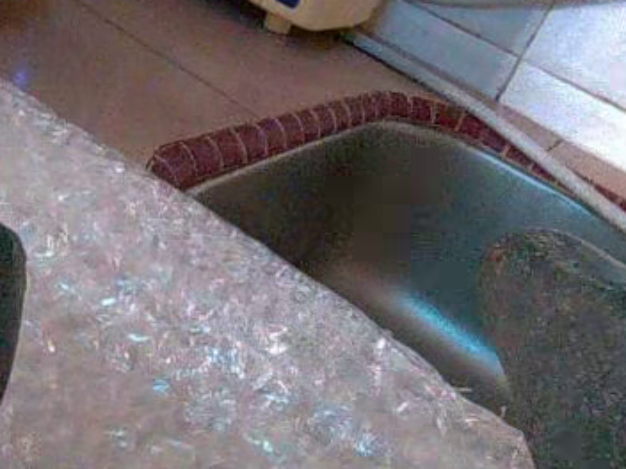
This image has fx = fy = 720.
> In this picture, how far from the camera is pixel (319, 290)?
6.7 in
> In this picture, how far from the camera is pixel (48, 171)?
7.1 in
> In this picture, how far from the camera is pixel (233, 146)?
13.3 in
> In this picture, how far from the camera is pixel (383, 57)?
21.5 in
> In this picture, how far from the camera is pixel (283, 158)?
15.1 in
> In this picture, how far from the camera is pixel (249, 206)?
14.9 in
